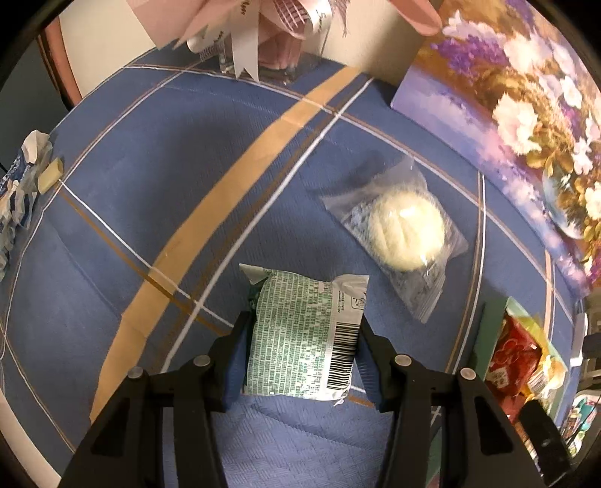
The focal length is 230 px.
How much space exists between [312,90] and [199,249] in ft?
0.735

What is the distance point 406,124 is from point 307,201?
7.30 inches

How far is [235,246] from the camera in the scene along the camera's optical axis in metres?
0.152

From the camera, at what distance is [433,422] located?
0.129 meters

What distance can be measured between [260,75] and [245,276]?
0.248m

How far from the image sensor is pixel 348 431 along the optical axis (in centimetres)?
12.3

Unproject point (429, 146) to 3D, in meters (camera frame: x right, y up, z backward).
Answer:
(0.155, 0.133, -0.221)

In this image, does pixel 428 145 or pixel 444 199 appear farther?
pixel 428 145

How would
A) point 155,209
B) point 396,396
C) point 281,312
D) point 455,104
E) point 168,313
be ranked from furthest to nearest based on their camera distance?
point 455,104 → point 155,209 → point 168,313 → point 281,312 → point 396,396

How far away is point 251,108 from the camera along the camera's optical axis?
198 millimetres

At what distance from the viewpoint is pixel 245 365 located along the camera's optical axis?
0.094 metres

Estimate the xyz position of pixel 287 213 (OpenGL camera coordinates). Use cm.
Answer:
(-0.9, 3.2, -16.5)

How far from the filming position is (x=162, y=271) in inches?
5.47

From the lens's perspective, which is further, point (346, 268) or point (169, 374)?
point (346, 268)

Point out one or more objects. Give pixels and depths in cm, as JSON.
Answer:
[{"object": "blue checked tablecloth", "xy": [124, 158], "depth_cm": 16.2}, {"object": "green-and-white snack packet", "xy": [300, 333], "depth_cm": 9.9}]

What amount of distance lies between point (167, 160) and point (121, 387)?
0.182m

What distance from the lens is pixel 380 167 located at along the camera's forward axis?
7.61 inches

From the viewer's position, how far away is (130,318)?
0.125 m
